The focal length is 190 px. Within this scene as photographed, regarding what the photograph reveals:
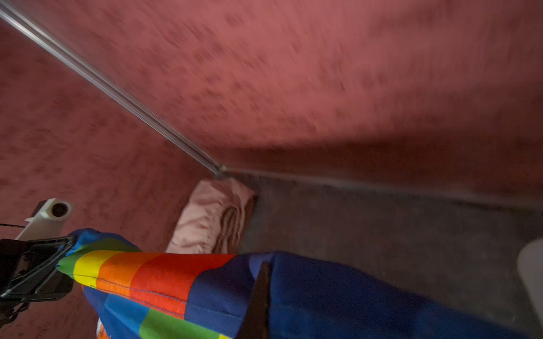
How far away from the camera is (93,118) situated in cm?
57.8

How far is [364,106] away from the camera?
27.7 centimetres

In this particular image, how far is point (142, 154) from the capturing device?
0.68m

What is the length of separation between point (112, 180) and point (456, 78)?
2.715 feet

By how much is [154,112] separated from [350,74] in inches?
25.09

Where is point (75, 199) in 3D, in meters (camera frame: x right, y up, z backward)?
(-0.562, -0.096, -0.556)

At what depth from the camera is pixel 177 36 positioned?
302 millimetres

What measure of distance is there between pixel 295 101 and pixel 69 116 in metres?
0.65

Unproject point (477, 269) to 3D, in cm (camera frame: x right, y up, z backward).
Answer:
(31.5, -14.8, -28.5)

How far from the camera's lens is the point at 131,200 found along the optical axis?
661 mm

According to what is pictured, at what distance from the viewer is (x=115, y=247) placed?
263 millimetres

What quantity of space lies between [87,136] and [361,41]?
738 mm

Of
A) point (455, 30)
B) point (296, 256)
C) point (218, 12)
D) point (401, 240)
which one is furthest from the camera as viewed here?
point (401, 240)

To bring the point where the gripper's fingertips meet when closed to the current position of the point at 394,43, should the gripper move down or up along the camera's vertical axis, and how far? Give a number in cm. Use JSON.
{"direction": "up", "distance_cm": 16.7}

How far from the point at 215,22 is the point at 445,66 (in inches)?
10.66

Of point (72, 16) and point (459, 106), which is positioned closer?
point (459, 106)

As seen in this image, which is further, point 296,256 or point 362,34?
point 362,34

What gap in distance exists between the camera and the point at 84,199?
22.51 inches

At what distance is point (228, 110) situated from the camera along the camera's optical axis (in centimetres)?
43.4

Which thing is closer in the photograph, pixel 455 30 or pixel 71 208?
pixel 455 30

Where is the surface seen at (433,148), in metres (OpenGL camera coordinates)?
(0.256, 0.024, -0.294)

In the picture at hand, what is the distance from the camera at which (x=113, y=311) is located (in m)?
0.20

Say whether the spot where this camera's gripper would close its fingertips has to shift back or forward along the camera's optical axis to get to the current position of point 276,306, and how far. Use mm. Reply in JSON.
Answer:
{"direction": "back", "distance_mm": 28}

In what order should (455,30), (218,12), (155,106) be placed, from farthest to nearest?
(155,106) > (218,12) > (455,30)

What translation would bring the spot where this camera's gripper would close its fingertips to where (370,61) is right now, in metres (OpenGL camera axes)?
(0.120, 0.162, -0.125)

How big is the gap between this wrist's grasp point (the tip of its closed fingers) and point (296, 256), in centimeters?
2.2

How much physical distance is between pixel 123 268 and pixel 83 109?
602mm
